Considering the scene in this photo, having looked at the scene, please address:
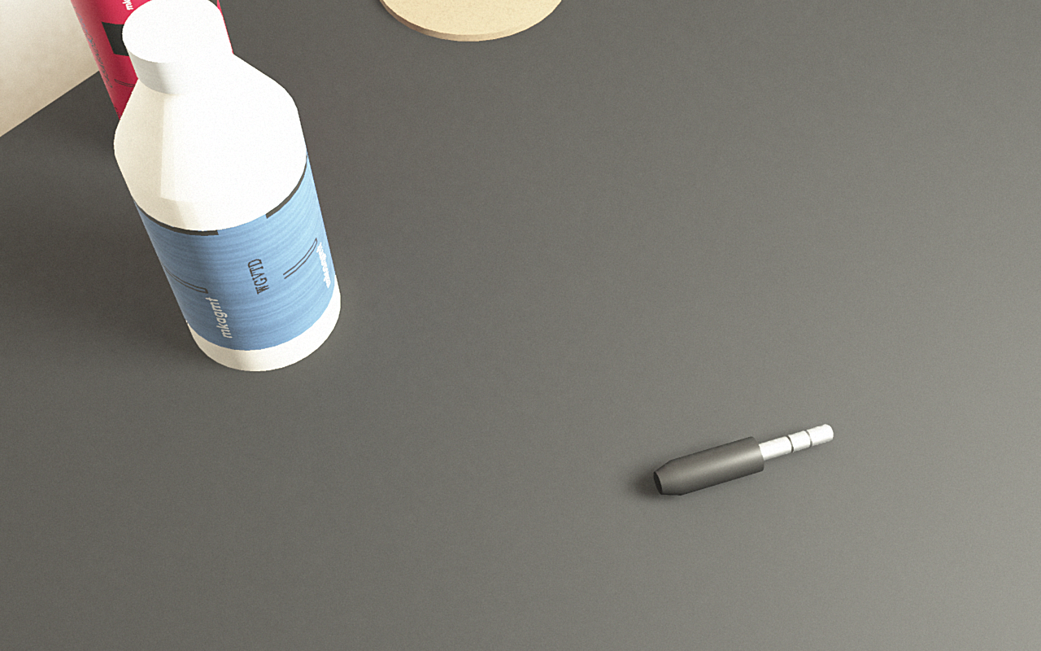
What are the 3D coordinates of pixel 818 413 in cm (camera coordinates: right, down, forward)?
(11.4, 3.4, 44.6)

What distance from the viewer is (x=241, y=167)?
37.4 centimetres

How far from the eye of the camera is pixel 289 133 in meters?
0.39

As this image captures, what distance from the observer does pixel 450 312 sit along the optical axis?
0.47 m

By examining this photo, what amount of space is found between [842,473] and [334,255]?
22.2 centimetres

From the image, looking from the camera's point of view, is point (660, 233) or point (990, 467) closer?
point (990, 467)

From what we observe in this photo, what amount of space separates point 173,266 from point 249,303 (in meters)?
0.03

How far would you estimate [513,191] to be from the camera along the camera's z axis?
0.51 metres

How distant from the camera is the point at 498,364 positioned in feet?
1.51

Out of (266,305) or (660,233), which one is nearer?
(266,305)

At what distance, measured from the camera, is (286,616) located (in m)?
0.40

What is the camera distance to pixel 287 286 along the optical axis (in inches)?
16.72

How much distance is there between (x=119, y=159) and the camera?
0.38 m

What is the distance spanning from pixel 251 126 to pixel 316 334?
0.11 meters

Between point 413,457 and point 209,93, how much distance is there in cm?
15.3

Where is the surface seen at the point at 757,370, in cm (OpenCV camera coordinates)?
(9.3, 1.8, 45.8)

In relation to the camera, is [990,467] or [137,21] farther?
[990,467]
